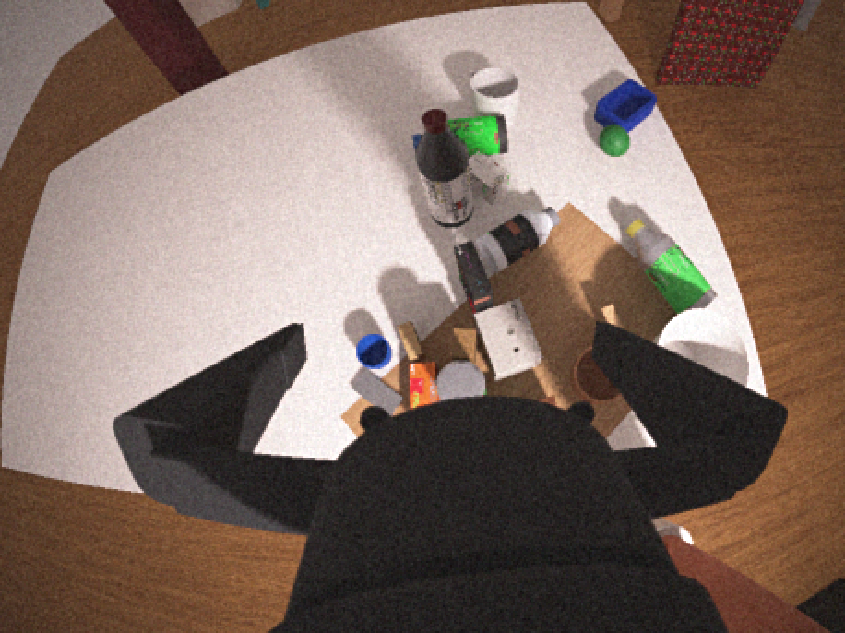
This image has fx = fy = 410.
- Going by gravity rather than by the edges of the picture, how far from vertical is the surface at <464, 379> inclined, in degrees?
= 90
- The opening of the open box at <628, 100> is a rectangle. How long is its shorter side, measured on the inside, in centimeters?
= 5.4
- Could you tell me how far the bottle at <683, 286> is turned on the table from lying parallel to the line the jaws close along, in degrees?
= 57
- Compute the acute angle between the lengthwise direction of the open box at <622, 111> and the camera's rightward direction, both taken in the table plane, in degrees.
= 39
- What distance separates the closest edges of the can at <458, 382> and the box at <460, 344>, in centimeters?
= 1.3
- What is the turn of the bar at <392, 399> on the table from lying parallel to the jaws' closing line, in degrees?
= 36
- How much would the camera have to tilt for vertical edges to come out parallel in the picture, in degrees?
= 72
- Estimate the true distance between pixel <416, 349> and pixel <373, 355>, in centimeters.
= 7.6
